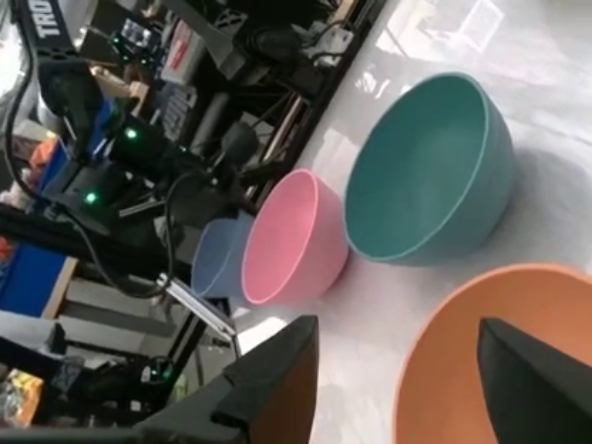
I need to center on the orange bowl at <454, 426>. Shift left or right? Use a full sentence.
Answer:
To center on the orange bowl at <454, 426>, the arm must translate right.
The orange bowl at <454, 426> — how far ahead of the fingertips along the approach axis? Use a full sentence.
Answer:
Projected onto the approach axis, the distance from the fingertips to the orange bowl at <454, 426> comes to 12.5 centimeters.
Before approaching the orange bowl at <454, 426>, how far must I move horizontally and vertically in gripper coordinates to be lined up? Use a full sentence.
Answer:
To center the orange bowl at <454, 426> on the tool axis, the gripper moves 5.1 centimeters to the right and 13.4 centimeters down.
